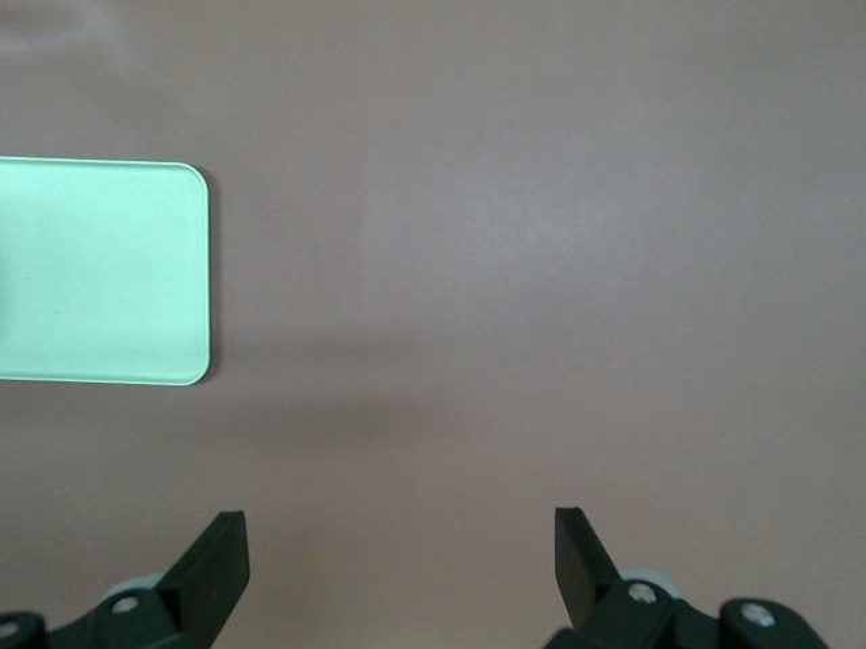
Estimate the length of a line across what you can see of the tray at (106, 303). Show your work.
Physical size ≈ 26.6 cm
Edge pixels: (104, 161), (104, 381)
Apparent size = 381 - 161 = 220 px
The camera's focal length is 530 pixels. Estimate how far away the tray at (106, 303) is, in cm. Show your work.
Depth = focal length · physical size / apparent size = 530 · 26.6 / 220 = 64.1 cm
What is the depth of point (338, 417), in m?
0.647
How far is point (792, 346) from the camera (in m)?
0.627
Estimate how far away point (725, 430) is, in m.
0.641
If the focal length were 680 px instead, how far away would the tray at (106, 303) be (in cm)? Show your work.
Depth = focal length · physical size / apparent size = 680 · 26.6 / 220 = 82.2 cm
